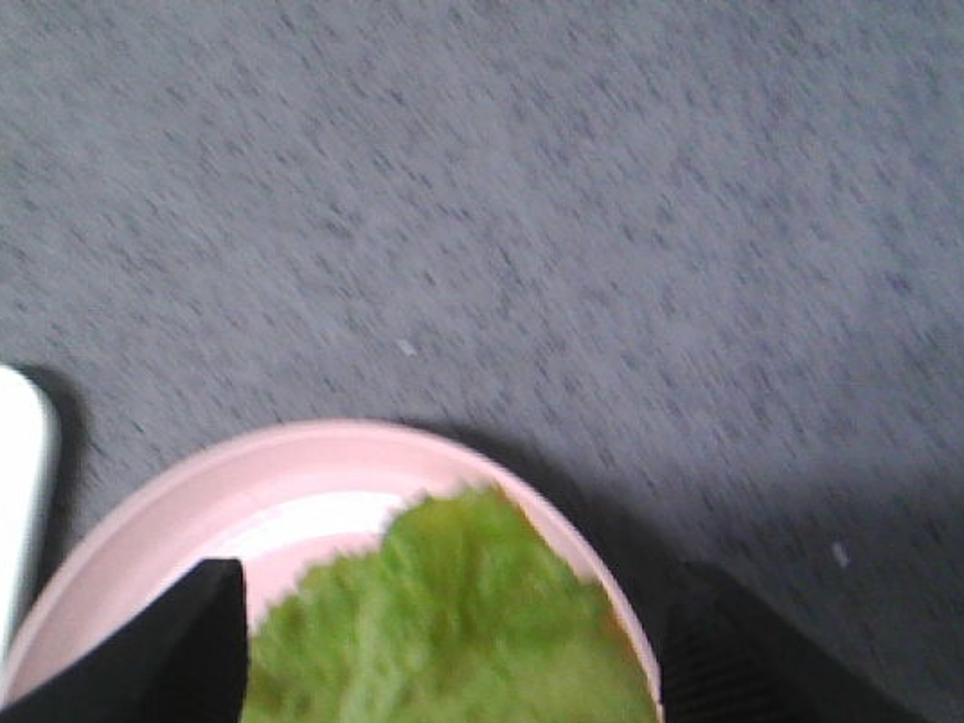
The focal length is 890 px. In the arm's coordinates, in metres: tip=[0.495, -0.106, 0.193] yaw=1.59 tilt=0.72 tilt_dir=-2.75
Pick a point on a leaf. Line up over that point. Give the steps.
Leaf: at (448, 709)
Spot straight below the gripper: (587, 650)
Gap right in the image: about -0.036 m
Gap up in the image: about -0.014 m
Image right, in the arm's axes = (cos(yaw), sin(yaw)) = (cos(1.59), sin(1.59)) = (-0.019, 1.000)
Image up, in the arm's axes = (-sin(yaw), cos(yaw)) = (-1.000, -0.019)
Move = gap right * image right + gap up * image up = -0.036 * (-0.019, 1.000) + (-0.014) * (-1.000, -0.019) = (0.015, -0.036) m
Goal = tip + move = (0.495, -0.106) + (0.015, -0.036) = (0.510, -0.142) m
Length of the move = sqrt(0.015^2 + (-0.036)^2) = 0.039 m
Lined up already (within 0.02 m)? 0.039 >= 0.02, so no
